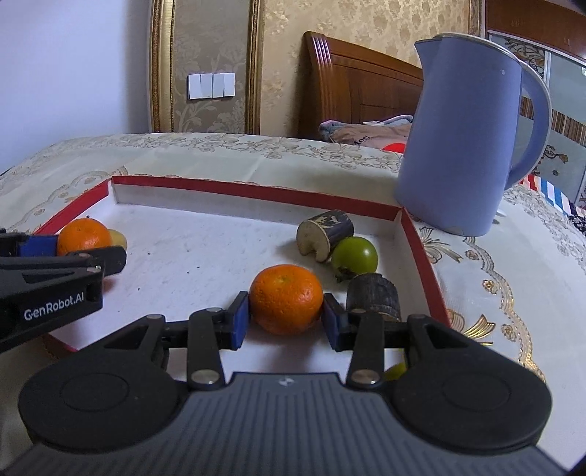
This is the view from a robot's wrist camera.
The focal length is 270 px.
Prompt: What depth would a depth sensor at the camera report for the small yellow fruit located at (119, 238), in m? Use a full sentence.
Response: Seen from the camera, the small yellow fruit located at (119, 238) lies at a depth of 0.198 meters.

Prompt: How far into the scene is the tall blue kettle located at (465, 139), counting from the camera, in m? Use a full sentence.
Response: From the look of it, the tall blue kettle located at (465, 139) is 0.236 meters from the camera.

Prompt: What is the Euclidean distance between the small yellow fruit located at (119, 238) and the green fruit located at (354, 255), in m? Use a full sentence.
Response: Between the small yellow fruit located at (119, 238) and the green fruit located at (354, 255), the distance is 0.186 meters.

